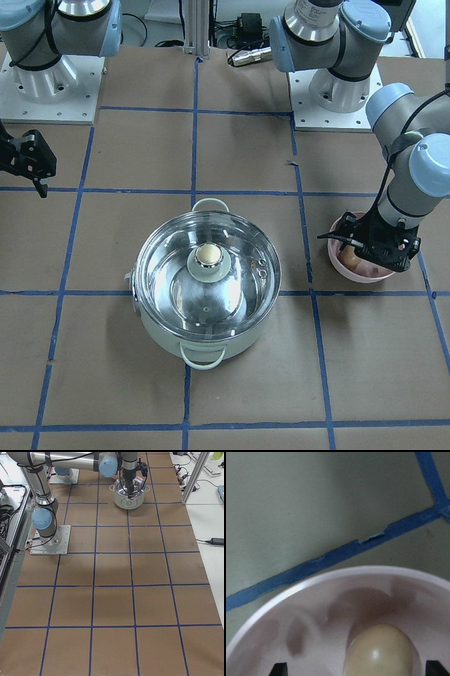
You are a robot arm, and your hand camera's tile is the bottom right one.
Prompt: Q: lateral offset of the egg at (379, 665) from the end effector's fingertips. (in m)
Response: 0.013 m right.

